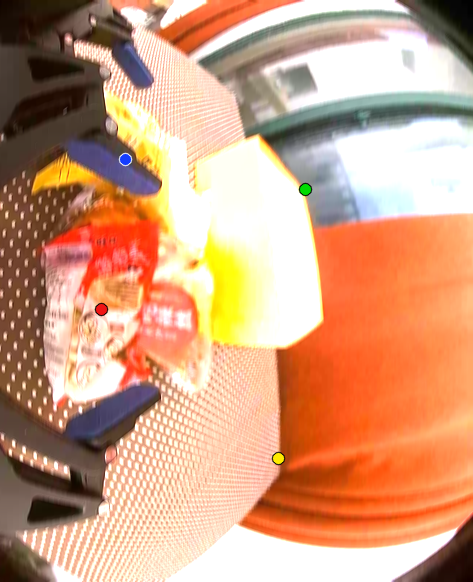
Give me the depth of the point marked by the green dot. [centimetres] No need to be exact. around 67 centimeters
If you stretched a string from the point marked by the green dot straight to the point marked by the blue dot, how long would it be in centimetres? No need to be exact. around 73 centimeters
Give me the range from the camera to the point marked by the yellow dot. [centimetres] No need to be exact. around 50 centimeters
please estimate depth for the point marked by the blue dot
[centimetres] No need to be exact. around 7 centimeters
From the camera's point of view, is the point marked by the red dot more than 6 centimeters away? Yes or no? yes
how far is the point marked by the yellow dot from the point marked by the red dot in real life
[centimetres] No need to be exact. around 63 centimeters
